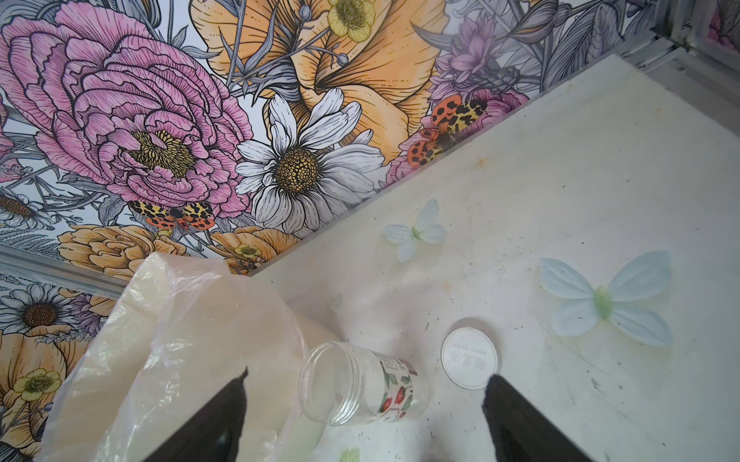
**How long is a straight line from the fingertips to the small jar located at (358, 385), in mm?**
My estimate: 142 millimeters.

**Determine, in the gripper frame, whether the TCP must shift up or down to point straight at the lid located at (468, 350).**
It's down.

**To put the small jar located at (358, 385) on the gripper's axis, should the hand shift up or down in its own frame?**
Move the gripper down.

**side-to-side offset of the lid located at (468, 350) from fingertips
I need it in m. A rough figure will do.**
Best guess: 0.12 meters right.

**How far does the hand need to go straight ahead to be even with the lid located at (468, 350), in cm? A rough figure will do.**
Approx. 16 centimeters.

